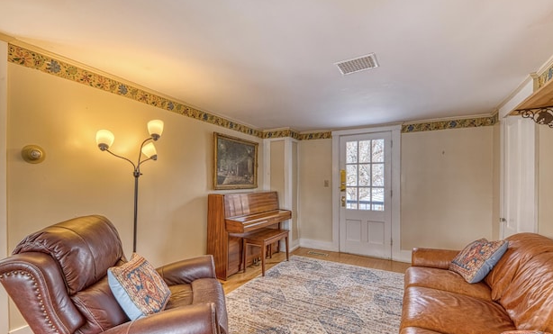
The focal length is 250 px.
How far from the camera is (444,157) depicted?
3.65m

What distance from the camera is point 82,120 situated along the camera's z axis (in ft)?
6.71

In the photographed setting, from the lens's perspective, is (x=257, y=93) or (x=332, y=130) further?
(x=332, y=130)

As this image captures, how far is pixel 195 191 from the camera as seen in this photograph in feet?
10.2

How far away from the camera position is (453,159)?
3.60m

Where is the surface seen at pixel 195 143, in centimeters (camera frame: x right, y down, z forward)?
(-103, -30, 313)

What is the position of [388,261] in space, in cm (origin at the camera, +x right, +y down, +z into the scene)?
(173, 147, 385)

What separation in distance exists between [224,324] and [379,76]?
86.8 inches

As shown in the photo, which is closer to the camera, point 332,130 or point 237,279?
point 237,279

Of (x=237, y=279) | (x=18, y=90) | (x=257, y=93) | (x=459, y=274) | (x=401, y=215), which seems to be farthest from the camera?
(x=401, y=215)

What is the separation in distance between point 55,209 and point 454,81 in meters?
3.52

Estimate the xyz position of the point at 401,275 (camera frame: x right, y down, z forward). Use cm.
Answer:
(161, 141, 322)

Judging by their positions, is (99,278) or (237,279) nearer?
(99,278)

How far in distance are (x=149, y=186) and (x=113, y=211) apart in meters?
0.42

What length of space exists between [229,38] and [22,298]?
169 centimetres

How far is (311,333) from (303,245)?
2.66 meters

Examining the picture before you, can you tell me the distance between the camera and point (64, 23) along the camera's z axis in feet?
4.85

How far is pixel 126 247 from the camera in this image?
234 cm

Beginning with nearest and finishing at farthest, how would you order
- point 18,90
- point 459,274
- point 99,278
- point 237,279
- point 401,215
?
point 99,278 < point 18,90 < point 459,274 < point 237,279 < point 401,215

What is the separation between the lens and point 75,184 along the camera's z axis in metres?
1.99

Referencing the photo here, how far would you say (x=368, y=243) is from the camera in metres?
4.10

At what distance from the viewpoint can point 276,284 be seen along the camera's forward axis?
2.91 meters

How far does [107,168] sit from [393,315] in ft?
9.54
